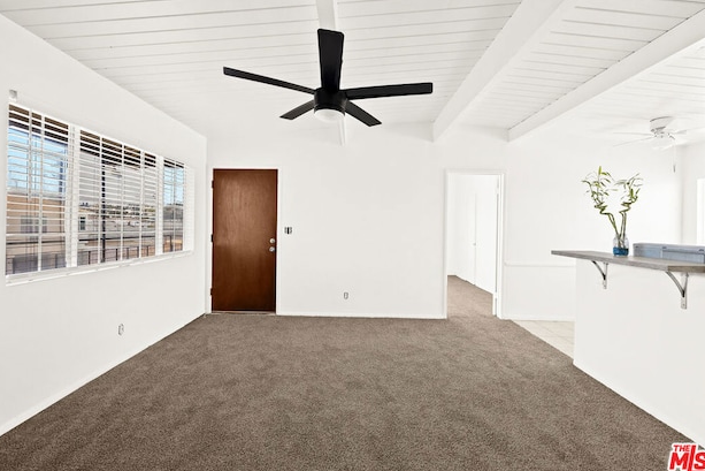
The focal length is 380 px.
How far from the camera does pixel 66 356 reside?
2.72 m

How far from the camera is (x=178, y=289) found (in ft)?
14.6

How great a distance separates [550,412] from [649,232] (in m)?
4.07

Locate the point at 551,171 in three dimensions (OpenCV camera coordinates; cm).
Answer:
(270, -87, 511)

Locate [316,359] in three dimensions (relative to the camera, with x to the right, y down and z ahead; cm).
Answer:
(-33, 114, 346)

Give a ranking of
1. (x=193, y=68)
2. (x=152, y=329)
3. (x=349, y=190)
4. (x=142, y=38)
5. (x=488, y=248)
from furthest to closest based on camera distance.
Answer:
(x=488, y=248) > (x=349, y=190) > (x=152, y=329) > (x=193, y=68) > (x=142, y=38)

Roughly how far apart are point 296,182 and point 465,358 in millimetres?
3065

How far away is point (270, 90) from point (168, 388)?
108 inches

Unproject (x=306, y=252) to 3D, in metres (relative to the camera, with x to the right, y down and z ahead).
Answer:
(-0.63, 0.24, 5.15)

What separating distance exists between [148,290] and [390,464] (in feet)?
9.80

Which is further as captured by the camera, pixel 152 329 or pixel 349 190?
pixel 349 190

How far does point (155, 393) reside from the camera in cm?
274

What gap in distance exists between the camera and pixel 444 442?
2129 mm

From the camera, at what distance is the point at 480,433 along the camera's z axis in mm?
2229

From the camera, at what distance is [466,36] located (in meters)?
2.80

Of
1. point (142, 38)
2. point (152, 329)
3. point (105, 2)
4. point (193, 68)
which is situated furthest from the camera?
point (152, 329)

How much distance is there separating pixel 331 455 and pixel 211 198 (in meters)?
4.03

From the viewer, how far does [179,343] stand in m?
3.89

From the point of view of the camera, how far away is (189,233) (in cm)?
472

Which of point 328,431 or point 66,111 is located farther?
point 66,111

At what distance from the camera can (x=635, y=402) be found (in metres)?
2.63

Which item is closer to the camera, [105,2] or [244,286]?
[105,2]

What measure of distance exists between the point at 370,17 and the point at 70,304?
9.62 feet
